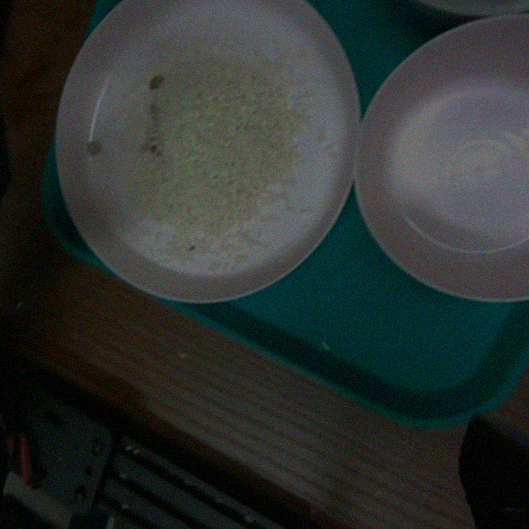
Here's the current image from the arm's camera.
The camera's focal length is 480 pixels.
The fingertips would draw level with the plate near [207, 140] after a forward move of 20.4 cm.
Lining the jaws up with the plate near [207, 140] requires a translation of 1.5 cm to the left and 2.2 cm up.
